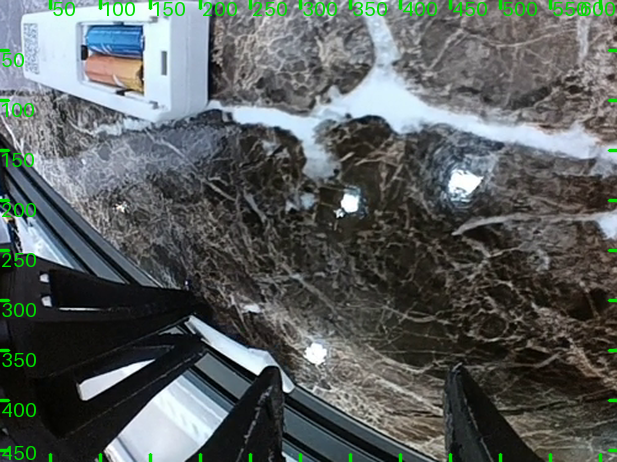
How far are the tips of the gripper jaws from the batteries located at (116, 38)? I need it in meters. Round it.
About 0.13 metres
